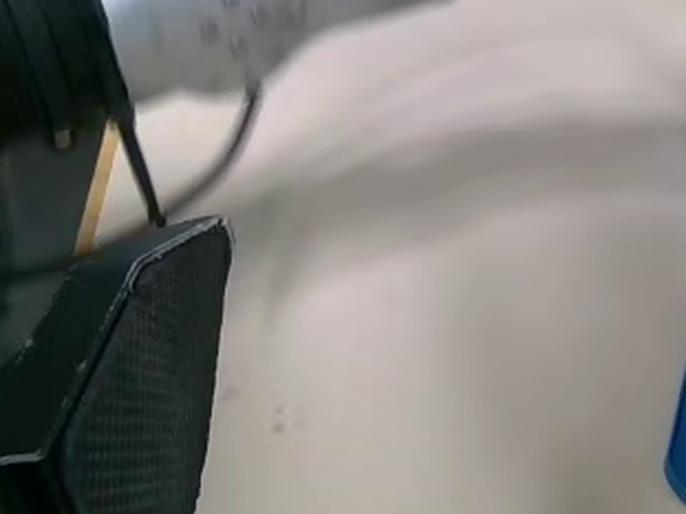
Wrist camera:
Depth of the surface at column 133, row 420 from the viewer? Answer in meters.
0.075 meters

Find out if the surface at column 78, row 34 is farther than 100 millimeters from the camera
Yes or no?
Yes

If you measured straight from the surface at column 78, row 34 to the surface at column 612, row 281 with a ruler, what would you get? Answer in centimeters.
19.8 centimeters

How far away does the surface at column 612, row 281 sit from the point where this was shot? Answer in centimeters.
31.6 centimeters

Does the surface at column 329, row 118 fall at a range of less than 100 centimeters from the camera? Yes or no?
Yes

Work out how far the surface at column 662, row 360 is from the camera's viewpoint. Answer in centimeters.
28.3 centimeters

